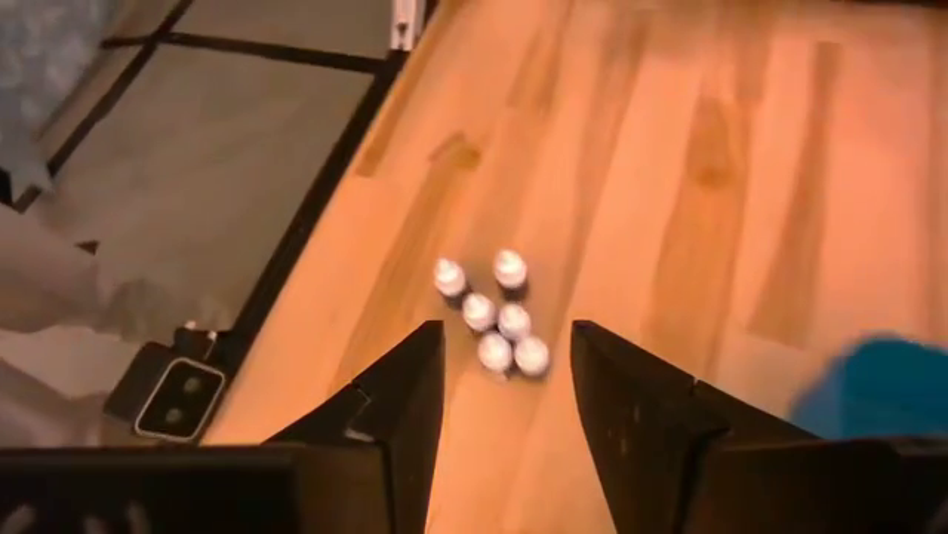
[request] What is the distance that the fingertips are from the cap located at <495, 353> (centimetres)? No need to be exact. Return JSON.
[reply] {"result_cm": 14}
[request] Along the direction of approach, how far does the small white-capped bottle located at <508, 261> lie ahead of the tips (centimetres)? No need to be exact. Return JSON.
[reply] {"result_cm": 15}
[request] Gripper aimed at the small white-capped bottle located at <508, 261>, within 2.5cm? Return JSON.
[reply] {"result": false}
